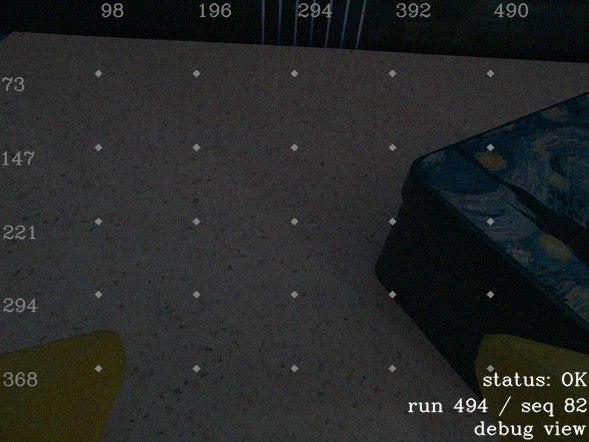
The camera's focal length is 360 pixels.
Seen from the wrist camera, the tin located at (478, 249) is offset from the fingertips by 6 centimetres to the right.
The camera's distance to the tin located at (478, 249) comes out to 13 centimetres.
